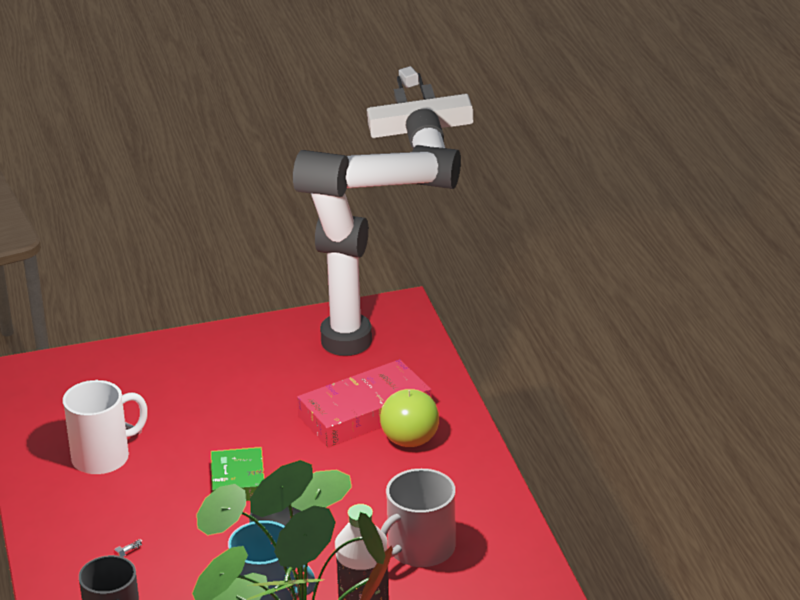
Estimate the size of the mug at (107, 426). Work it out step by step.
Real size ≈ 12.6 cm
Edges: (101, 381), (114, 469)
Apparent size = √((114 − 101)² + (469 − 381)²) = 89 px
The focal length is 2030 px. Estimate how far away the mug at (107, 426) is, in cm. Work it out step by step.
Distance from the camera = focal length × real size / apparent size = 2030 × 12.6 / 89 = 287.4 cm
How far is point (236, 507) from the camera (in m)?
2.23
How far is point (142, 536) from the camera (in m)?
2.75
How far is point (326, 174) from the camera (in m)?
2.83
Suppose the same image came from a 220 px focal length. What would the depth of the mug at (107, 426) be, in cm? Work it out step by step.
Distance from the camera = focal length × real size / apparent size = 220 × 12.6 / 89 = 31.1 cm
